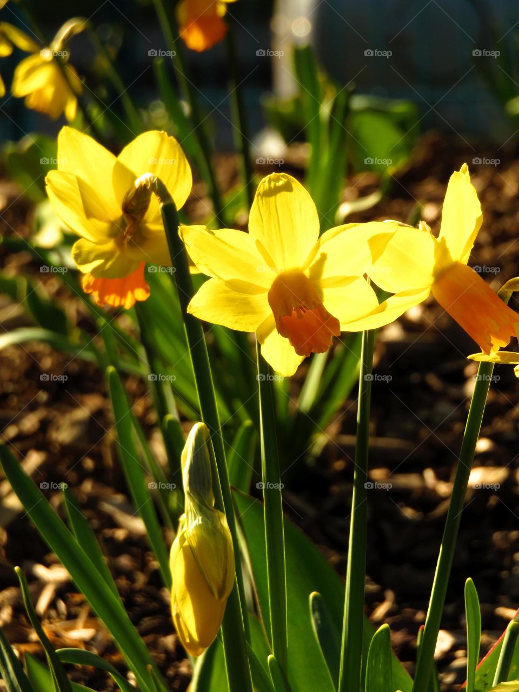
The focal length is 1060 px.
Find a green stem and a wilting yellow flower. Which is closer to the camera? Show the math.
Green stem: pixel (272, 513), depth ≈ 39.3 cm
Wilting yellow flower: pixel (200, 551), depth ≈ 32.9 cm
Compare the depths: 32.9 < 39.3
Answer: wilting yellow flower
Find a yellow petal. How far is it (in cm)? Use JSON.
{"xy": [193, 600], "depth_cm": 32.7}
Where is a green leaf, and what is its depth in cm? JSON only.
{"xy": [135, 474], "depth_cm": 47.7}
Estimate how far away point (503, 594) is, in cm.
56.0
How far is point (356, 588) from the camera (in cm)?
38.9
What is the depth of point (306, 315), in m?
0.371
